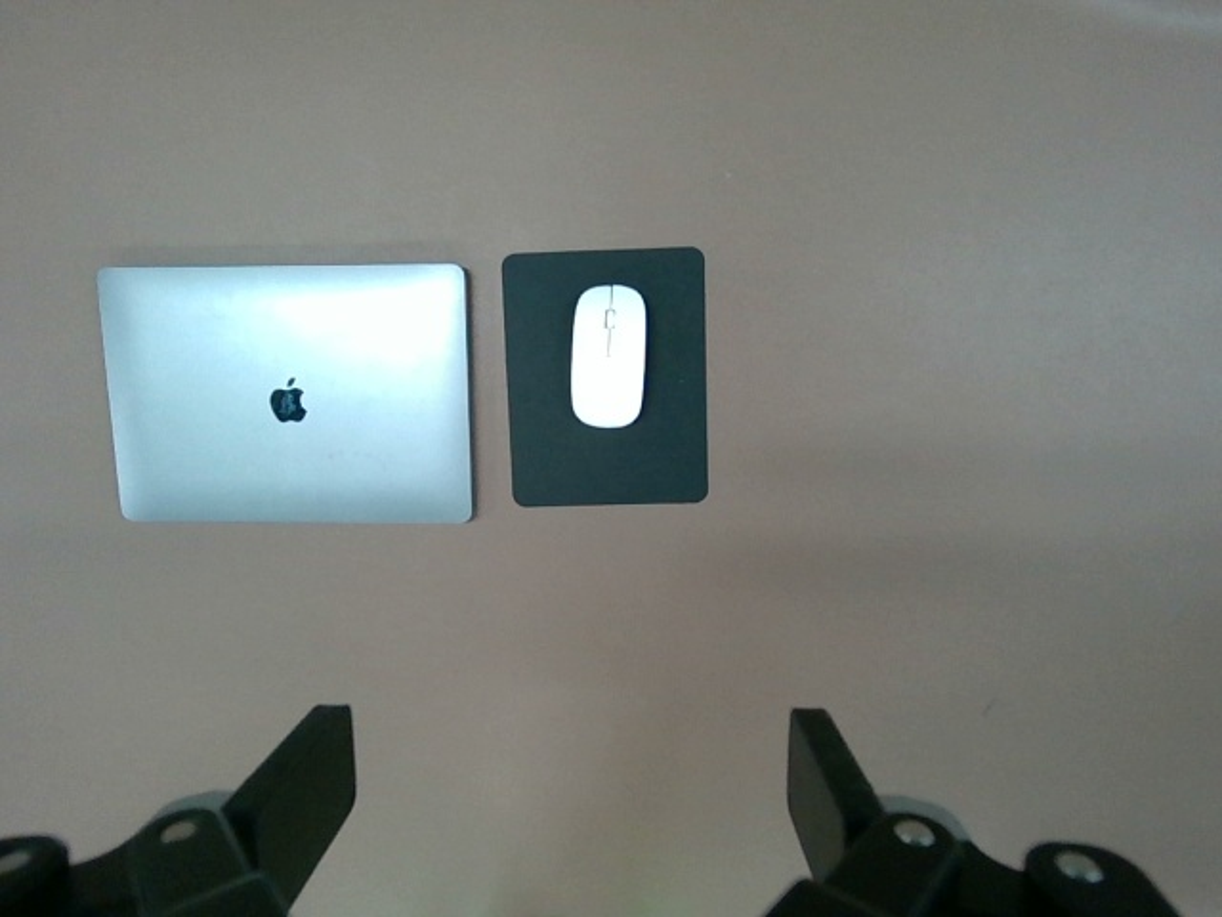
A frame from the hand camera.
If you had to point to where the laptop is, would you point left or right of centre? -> left
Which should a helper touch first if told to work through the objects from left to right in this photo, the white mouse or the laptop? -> the laptop
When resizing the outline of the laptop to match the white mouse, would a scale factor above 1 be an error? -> yes
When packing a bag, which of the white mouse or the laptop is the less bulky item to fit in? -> the white mouse
